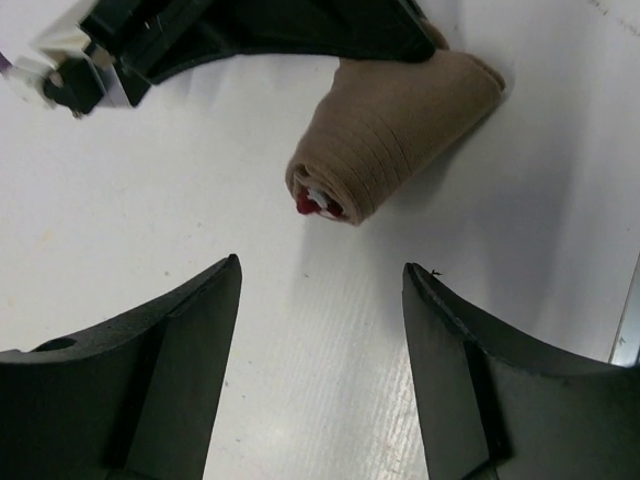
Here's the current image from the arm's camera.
In the pointing direction, the distance still to close between the jaws and the tan-brown knit sock near (x=389, y=115) is 5 centimetres.
To center on the tan-brown knit sock near (x=389, y=115), the arm must translate right.
